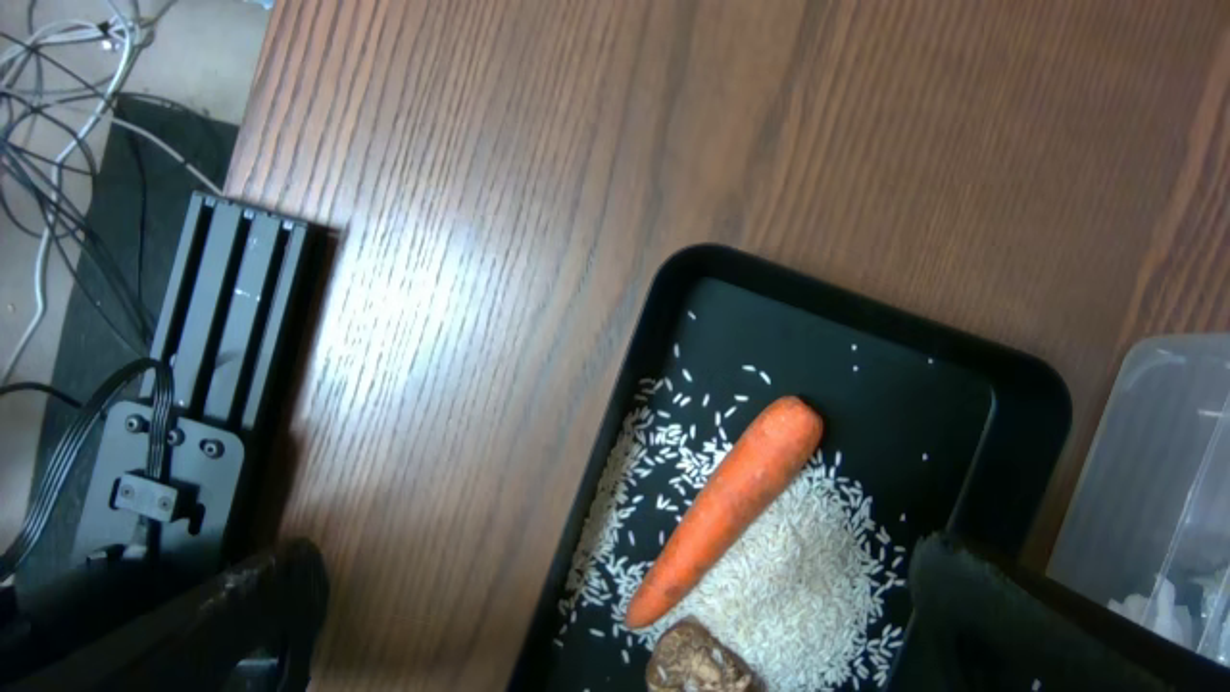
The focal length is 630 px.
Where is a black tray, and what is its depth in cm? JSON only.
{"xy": [946, 406], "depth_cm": 29.8}
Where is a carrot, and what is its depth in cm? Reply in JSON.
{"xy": [762, 464], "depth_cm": 27.7}
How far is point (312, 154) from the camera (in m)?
0.305
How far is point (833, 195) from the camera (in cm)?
29.7
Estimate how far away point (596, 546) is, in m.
0.309
